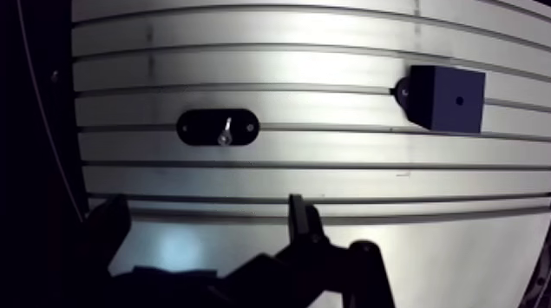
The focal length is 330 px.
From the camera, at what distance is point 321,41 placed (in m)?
0.391

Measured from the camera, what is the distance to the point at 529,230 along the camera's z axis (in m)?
0.455

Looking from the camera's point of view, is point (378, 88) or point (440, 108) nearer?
point (440, 108)

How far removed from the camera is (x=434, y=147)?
427 mm

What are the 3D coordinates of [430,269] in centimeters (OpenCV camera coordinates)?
(24.8, 18.1, 46.4)

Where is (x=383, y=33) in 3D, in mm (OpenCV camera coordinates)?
(138, -154, 388)

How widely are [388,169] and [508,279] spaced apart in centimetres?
36.0

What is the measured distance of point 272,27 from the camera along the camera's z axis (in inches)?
15.20

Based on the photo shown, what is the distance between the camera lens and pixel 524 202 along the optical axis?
17.89 inches

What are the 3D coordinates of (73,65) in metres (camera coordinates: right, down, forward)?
(-0.280, -0.126, 0.389)

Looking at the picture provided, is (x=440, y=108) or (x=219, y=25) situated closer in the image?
(x=440, y=108)

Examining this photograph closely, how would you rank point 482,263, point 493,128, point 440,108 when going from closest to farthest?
point 440,108 < point 493,128 < point 482,263

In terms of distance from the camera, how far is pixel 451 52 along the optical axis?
392 millimetres

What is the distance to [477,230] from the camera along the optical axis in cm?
45.0

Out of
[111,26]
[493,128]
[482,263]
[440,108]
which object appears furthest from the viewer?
[482,263]

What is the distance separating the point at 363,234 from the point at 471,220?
18.3 cm

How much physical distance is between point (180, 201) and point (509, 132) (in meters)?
0.504

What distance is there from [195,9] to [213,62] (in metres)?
0.075

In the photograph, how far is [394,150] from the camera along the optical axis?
0.428 meters

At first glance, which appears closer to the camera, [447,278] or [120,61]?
[120,61]

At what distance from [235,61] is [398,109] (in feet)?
0.716

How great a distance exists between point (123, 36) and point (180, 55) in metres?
0.086

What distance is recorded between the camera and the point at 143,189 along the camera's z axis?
0.437 meters
